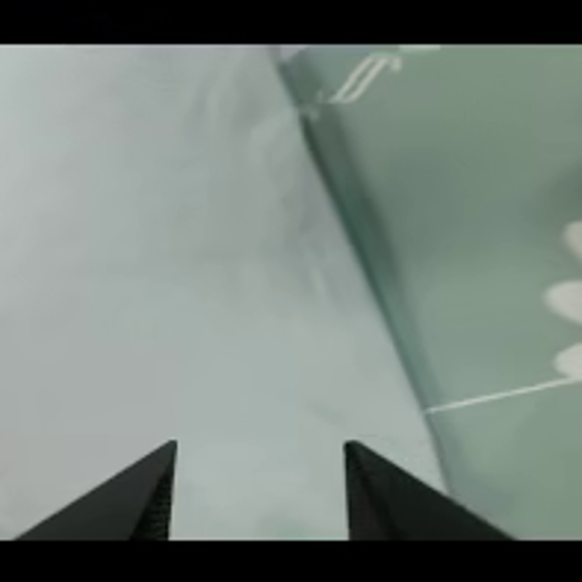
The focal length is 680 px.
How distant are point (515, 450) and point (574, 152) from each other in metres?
0.10

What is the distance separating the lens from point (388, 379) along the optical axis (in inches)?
10.32

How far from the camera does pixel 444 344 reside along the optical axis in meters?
0.25

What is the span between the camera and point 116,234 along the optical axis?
32.2 cm

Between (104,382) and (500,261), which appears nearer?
(500,261)

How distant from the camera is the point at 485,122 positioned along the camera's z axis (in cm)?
22.1

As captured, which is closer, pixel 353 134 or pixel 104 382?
pixel 353 134

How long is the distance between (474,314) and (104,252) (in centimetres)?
18.2

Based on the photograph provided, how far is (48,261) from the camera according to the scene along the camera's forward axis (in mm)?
354

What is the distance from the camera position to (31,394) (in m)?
0.39

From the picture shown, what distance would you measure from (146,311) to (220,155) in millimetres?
90

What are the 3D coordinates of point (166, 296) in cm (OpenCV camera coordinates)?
(-5.8, 0.3, 31.5)

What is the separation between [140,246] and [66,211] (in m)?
0.05

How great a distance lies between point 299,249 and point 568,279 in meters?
0.10

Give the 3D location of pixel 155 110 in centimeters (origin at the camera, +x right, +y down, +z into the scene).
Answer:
(-5.8, -7.7, 29.0)

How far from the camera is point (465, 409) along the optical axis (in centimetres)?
24.8

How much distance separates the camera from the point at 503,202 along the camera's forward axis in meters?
0.22

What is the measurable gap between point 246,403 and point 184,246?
0.249 feet

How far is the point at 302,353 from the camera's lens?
0.920ft

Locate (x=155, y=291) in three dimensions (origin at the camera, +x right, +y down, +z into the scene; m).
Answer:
(-0.064, 0.000, 0.318)
